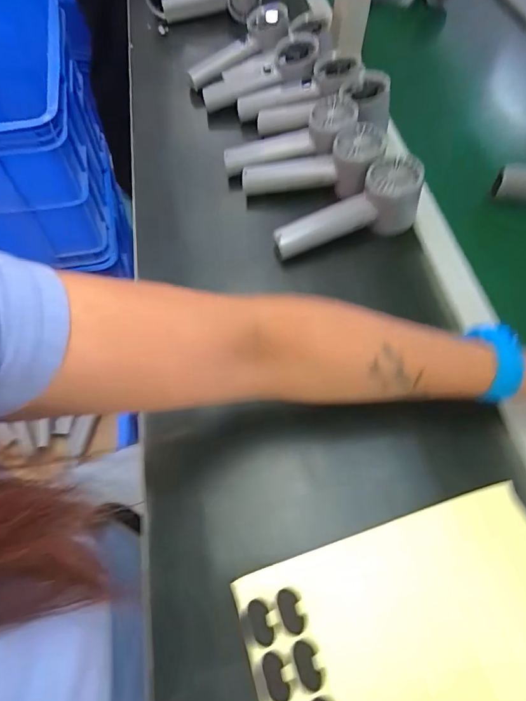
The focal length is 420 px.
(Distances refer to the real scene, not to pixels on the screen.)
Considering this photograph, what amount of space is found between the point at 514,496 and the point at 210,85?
59.8 centimetres

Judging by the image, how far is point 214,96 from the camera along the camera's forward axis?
1.866ft

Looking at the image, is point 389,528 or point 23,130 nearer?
point 389,528

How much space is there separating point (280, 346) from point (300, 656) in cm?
21.1

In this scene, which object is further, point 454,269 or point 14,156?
point 14,156

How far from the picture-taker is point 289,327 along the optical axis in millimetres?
258

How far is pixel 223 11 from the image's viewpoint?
0.702 metres

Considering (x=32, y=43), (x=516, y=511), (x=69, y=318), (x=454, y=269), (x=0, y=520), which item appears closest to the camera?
(x=0, y=520)

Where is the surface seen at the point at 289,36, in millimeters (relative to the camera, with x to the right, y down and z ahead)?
(35, -413, 551)

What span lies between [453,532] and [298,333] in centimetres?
19.2

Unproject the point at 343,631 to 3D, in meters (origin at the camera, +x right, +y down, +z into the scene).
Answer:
(0.055, 0.193, 0.284)

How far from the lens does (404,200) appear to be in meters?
0.420

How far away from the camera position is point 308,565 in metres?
0.303

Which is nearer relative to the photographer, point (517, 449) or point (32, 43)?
point (517, 449)

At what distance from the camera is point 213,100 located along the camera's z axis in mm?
570

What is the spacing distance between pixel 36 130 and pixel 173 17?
0.972 feet

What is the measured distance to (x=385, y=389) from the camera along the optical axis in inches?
11.62

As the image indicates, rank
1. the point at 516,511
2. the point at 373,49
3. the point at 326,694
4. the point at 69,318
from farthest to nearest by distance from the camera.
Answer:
1. the point at 373,49
2. the point at 516,511
3. the point at 326,694
4. the point at 69,318

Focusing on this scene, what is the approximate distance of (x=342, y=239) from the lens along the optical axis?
447 mm

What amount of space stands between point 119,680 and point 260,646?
0.346ft

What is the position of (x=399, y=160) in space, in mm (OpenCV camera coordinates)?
(138, -191, 420)

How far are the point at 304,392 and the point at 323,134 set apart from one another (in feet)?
1.084

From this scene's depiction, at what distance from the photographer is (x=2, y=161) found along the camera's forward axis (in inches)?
28.36
